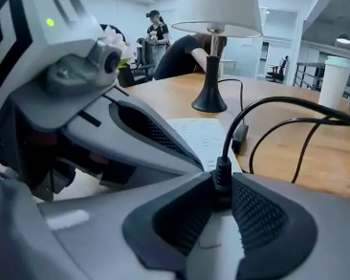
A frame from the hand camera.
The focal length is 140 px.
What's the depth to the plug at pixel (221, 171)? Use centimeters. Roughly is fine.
11 cm, roughly.
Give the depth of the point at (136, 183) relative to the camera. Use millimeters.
98 mm, roughly.
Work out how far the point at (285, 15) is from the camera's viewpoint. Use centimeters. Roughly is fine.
Estimated at 205 cm.
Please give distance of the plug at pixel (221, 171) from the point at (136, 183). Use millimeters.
I'd say 60 mm.
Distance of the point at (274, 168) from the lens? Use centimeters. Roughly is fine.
Depth: 17 cm.
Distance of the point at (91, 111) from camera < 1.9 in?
No.
